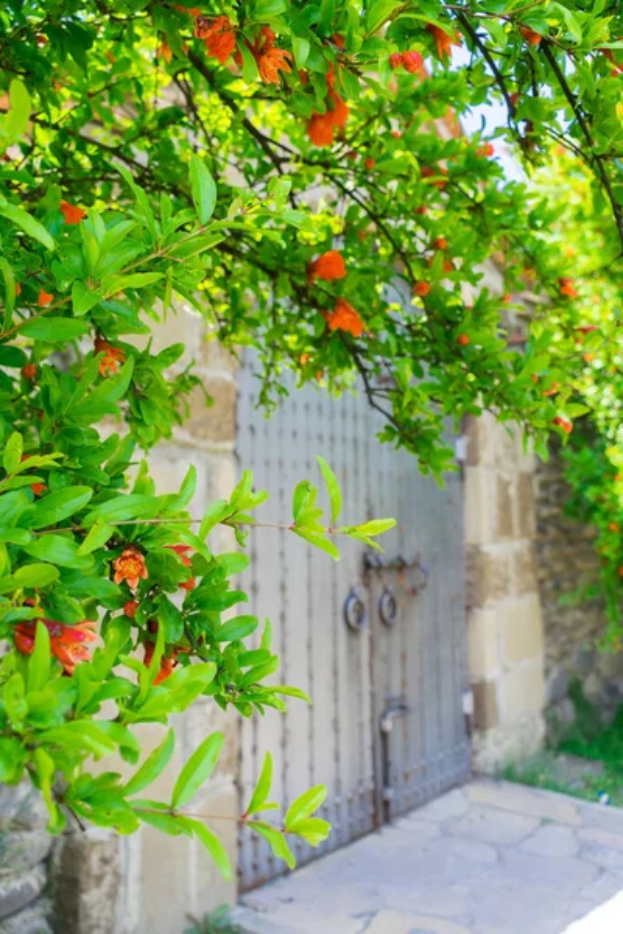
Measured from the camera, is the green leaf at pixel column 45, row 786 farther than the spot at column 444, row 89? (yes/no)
No.
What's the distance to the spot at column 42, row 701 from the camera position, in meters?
Roughly 0.778m from the viewpoint.
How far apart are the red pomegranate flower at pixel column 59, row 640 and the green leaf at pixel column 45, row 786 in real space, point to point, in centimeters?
The distance is about 9.8cm.
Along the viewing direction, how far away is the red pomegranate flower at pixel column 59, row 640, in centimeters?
82.5cm from the camera.
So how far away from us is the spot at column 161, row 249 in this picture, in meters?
The camera is 0.864m from the spot at column 161, row 249.
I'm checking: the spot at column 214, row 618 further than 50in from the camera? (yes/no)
No.
